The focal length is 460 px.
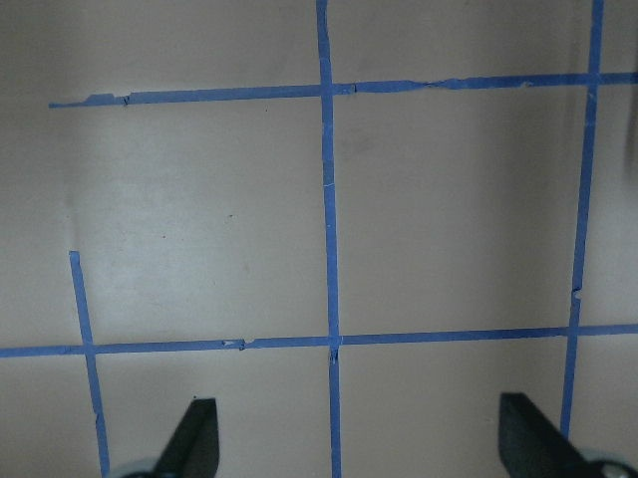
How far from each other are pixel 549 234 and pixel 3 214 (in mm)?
516

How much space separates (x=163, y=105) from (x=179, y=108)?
0.014m

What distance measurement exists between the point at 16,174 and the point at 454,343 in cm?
44.6

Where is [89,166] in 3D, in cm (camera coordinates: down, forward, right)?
(-6.6, 42.5, -21.3)

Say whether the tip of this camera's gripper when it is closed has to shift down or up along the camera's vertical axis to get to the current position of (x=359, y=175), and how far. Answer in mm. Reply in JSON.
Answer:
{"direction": "up", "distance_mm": 116}

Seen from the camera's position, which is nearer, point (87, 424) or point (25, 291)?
point (25, 291)

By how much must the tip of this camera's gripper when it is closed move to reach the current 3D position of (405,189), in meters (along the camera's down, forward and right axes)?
(-0.103, 0.270, 0.066)

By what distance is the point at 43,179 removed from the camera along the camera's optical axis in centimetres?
42.8

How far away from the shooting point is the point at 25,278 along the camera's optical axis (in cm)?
44.8

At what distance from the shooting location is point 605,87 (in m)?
0.410

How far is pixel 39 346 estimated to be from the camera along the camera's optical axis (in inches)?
18.23

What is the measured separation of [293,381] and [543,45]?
39.1cm

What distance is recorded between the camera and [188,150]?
0.422m

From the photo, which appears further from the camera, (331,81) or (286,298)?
(286,298)

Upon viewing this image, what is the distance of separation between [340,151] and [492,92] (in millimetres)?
145

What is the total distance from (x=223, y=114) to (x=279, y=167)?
0.068 metres

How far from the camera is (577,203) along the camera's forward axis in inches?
17.02

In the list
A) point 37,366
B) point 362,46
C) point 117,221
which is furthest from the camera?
point 37,366

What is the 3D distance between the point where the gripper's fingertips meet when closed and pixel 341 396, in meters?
0.332

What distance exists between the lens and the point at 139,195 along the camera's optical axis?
431 mm

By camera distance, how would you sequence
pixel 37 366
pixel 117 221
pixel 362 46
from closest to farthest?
pixel 362 46
pixel 117 221
pixel 37 366

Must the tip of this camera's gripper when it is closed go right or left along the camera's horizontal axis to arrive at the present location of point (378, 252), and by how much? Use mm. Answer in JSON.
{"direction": "right", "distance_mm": 43}

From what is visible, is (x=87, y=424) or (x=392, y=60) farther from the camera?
(x=87, y=424)

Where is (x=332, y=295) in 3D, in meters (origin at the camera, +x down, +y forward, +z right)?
(0.055, 0.452, 0.011)

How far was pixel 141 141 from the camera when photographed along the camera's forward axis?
42.1 cm

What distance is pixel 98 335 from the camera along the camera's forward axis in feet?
1.510

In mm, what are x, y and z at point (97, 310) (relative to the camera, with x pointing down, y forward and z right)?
(70, 455, -220)
